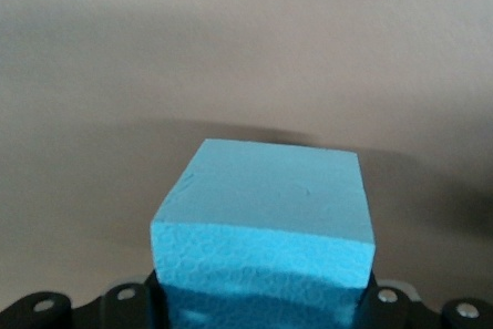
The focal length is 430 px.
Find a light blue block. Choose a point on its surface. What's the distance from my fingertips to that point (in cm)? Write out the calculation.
Where the fingertips would meet: at (268, 270), depth ≈ 16.4 cm
Light blue block: at (264, 236), depth ≈ 11.2 cm
Ahead = object depth - fingertip depth = 11.2 - 16.4 = -5.2 cm
Right of the fingertips ≈ 0.2 cm
Down from the fingertips ≈ -2.8 cm
Total distance = sqrt(ahead^2 + right^2 + down^2) = sqrt((-5.2)^2 + 0.2^2 + (-2.8)^2) = 5.9 cm
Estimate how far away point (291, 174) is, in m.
0.143
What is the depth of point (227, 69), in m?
0.200
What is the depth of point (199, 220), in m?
0.113
